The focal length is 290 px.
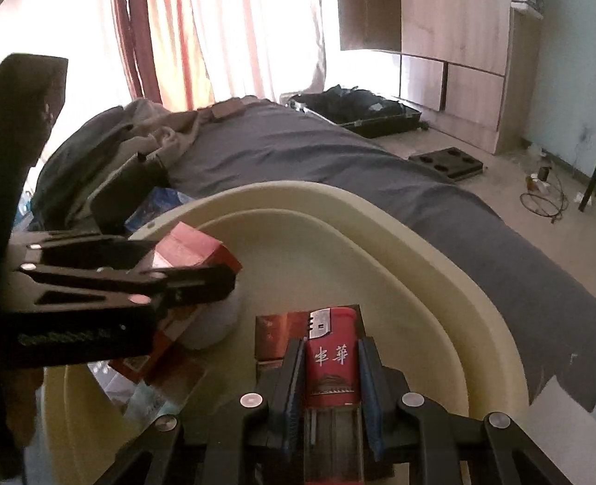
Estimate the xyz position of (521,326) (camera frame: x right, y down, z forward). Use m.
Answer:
(0.142, 0.050, 0.142)

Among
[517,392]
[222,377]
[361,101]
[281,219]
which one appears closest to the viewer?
[517,392]

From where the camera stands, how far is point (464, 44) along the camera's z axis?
3.899ft

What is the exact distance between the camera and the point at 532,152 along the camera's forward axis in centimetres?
137.6

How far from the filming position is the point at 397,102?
1.608m

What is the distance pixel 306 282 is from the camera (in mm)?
180

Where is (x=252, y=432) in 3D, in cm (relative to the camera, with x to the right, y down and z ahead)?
(-1.3, 4.9, 6.6)

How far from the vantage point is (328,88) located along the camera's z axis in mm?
2167

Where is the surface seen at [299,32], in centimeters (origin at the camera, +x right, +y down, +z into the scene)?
(-3.1, -160.9, 182.6)

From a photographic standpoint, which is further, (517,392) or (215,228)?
(215,228)

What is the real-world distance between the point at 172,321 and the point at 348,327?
3.28 inches

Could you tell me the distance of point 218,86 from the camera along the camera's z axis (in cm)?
184.0

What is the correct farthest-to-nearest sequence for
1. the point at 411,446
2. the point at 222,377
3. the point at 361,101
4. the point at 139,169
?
the point at 361,101, the point at 139,169, the point at 222,377, the point at 411,446

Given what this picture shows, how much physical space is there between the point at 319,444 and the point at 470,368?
0.077m

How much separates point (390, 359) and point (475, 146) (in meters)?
1.805

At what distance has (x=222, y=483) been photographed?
0.045m

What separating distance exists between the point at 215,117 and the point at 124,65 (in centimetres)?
163.8

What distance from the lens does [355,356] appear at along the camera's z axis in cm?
10.3

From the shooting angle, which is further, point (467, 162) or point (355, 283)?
point (467, 162)

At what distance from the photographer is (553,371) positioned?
115 mm

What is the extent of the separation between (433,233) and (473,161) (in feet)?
4.384

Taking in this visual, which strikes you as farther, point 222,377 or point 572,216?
point 572,216

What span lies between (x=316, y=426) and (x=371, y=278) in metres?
0.092
